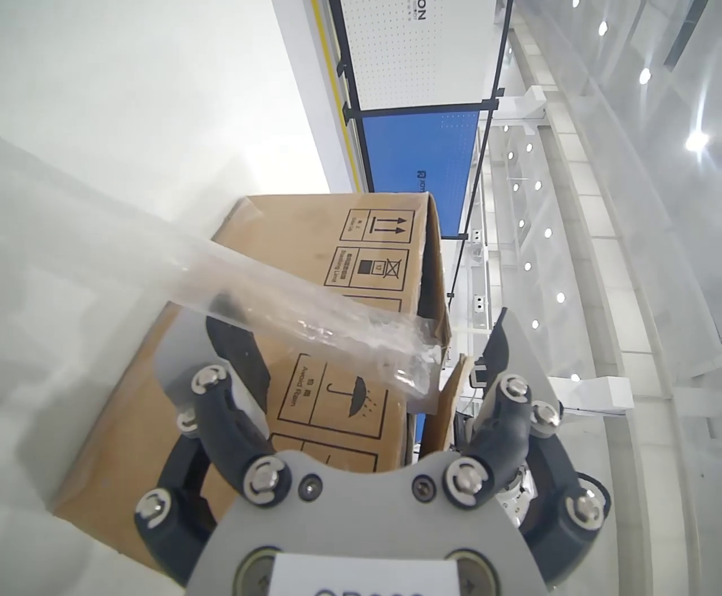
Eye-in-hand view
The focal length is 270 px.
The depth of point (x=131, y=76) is 13.8 cm.
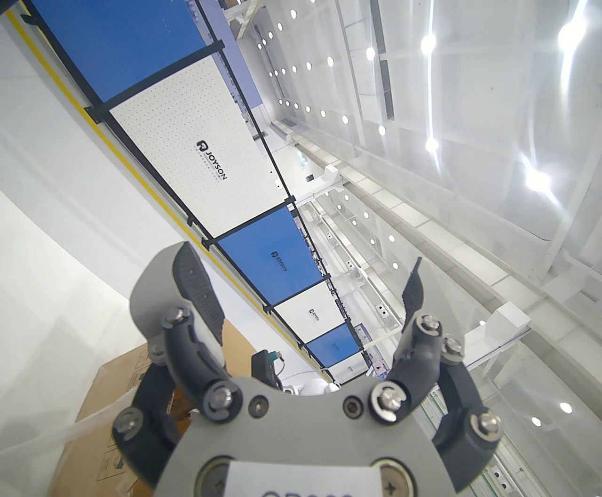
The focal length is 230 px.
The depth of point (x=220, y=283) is 254.9 cm.
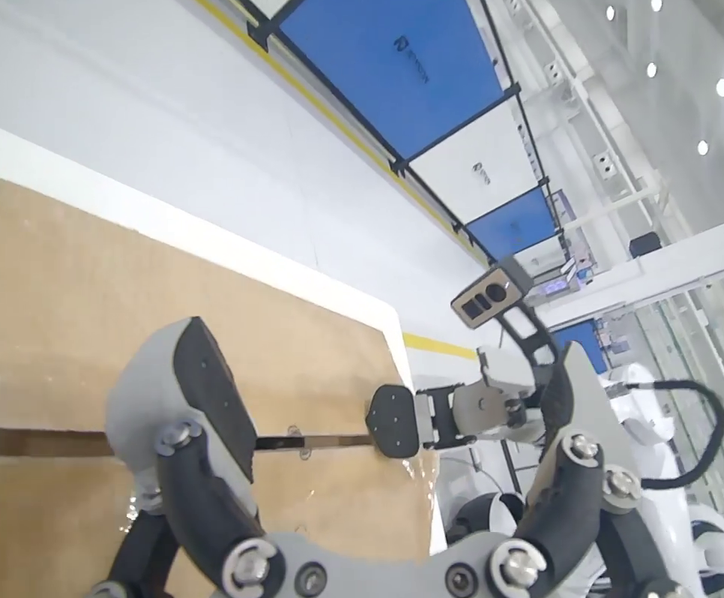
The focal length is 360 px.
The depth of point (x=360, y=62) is 236.4 cm.
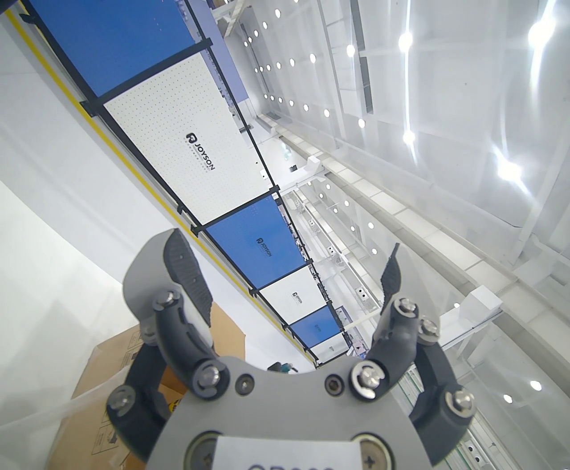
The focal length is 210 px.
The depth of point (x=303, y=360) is 485.1 cm.
